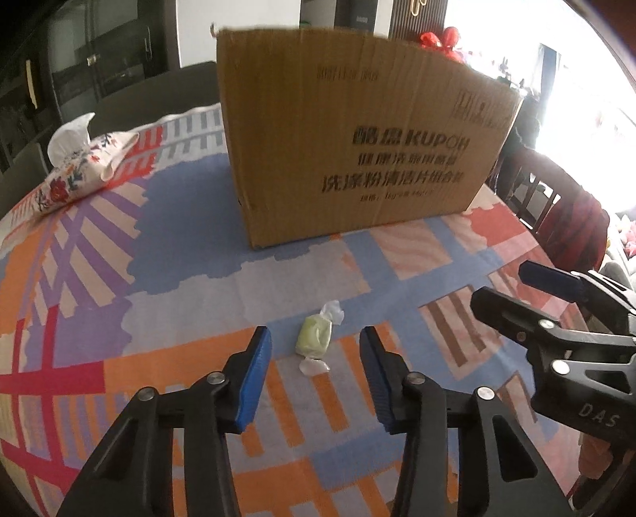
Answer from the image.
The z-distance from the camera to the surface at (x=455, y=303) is 16.6 cm.
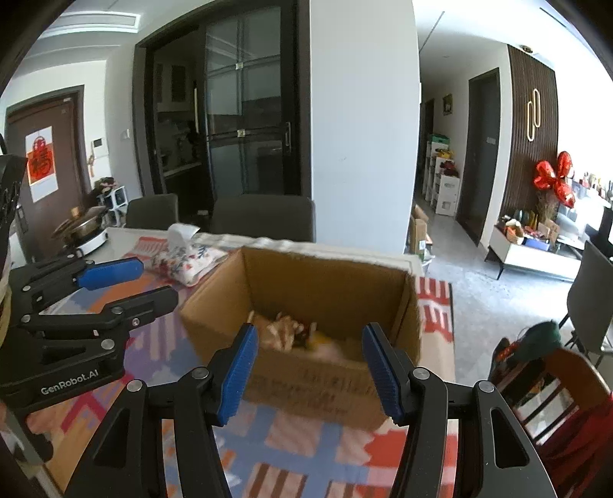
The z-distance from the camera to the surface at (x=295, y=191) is 148.7 cm.
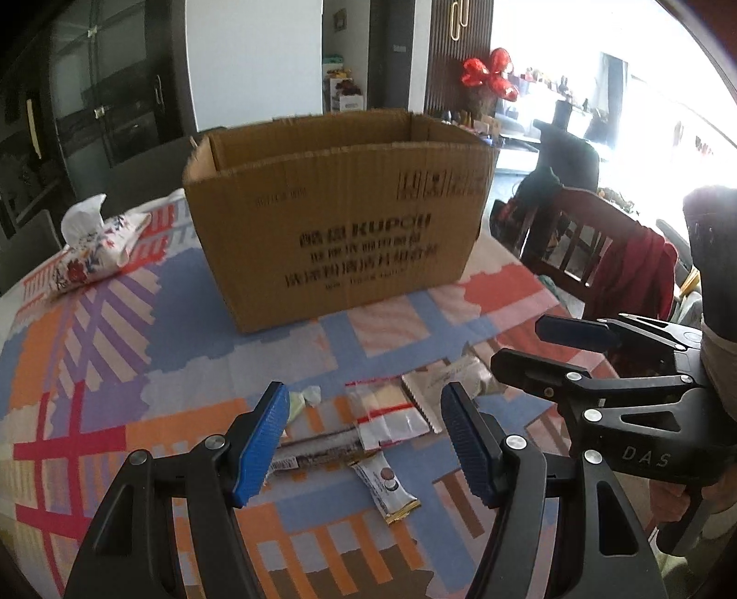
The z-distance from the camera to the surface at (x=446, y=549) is 12.6 cm.
